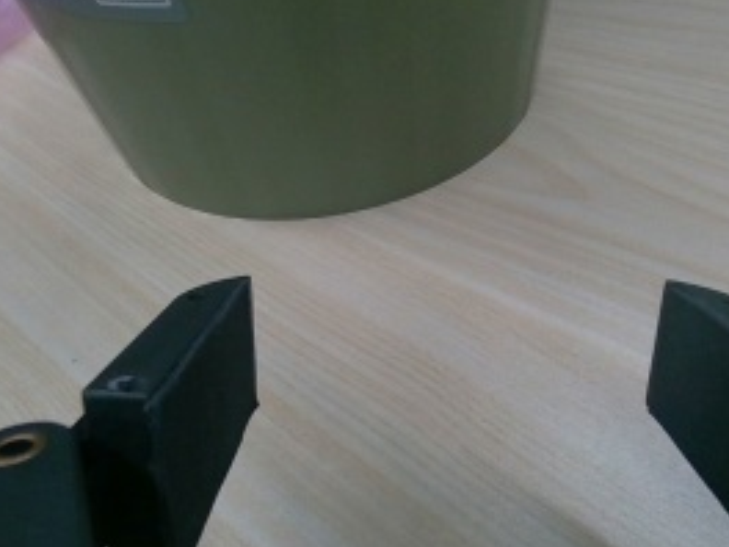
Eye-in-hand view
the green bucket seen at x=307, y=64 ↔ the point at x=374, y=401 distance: 8.4 cm
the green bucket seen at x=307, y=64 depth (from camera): 14.9 cm
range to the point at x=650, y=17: 24.6 cm
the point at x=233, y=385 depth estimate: 8.8 cm
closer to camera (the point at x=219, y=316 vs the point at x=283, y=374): the point at x=219, y=316
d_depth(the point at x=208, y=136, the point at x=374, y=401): 2.6 cm
